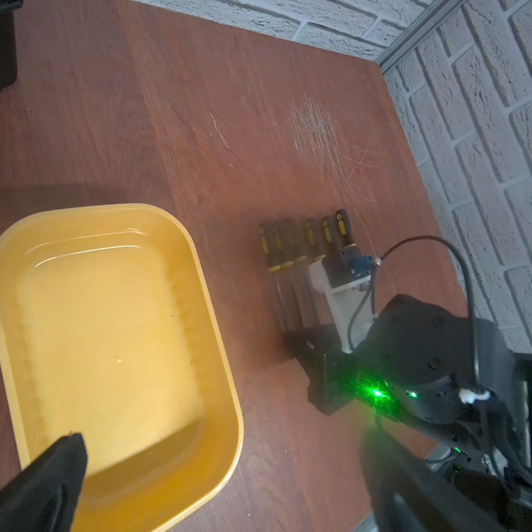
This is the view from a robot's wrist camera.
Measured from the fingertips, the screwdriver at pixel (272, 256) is 338 millimetres away.
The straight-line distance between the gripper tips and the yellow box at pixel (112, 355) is 230 millimetres.
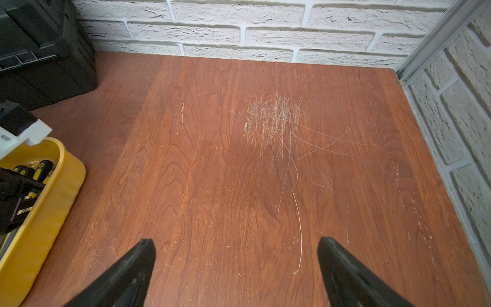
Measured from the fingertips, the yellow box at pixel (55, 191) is 304 millimetres away.
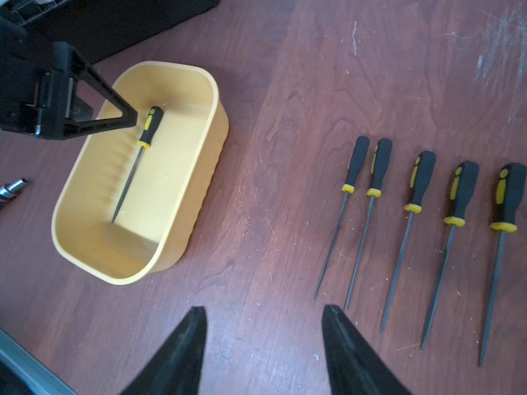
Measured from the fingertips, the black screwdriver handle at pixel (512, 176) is 265 millimetres away.
